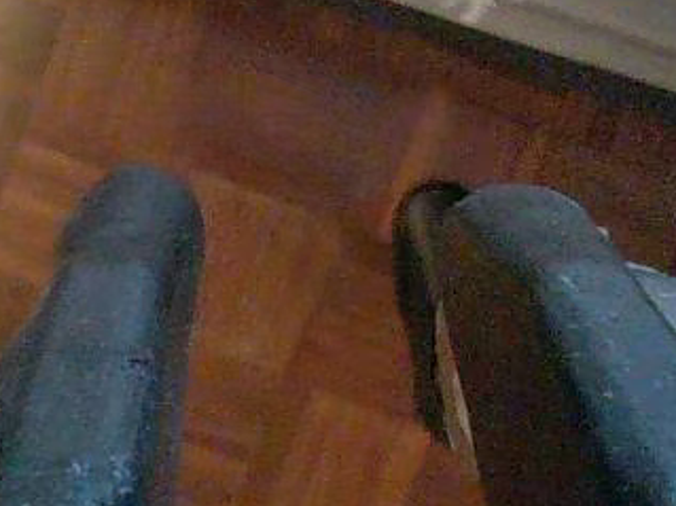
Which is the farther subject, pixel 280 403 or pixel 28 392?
pixel 280 403

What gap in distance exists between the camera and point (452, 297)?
0.355 feet

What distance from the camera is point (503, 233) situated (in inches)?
3.56

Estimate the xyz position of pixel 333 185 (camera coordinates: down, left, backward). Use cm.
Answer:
(-5.3, 0.4, -66.4)

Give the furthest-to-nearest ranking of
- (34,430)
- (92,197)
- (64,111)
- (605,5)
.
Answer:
(64,111)
(605,5)
(92,197)
(34,430)

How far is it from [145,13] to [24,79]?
4.19 inches

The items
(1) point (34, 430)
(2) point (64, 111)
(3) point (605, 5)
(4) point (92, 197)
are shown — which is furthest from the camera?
(2) point (64, 111)

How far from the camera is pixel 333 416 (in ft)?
2.311

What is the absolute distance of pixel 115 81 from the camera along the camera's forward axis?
63.3 cm

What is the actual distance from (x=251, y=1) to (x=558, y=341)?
1.958 feet

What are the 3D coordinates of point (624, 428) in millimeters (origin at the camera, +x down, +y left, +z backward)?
(13, -20, -65)

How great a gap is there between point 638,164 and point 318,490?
1.193 feet

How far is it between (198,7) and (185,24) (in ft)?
0.053

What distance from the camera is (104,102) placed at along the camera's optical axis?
0.636 metres

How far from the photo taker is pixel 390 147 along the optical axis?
0.662 meters

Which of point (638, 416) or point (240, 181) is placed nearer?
point (638, 416)

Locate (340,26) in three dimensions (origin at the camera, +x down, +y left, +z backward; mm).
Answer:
(-172, -1, -641)

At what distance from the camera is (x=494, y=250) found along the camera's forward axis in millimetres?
90

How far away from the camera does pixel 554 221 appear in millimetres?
89

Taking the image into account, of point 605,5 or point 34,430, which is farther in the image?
point 605,5

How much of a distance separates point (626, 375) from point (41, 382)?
4.4cm

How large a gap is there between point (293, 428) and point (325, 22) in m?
0.325

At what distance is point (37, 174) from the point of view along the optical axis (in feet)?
2.104
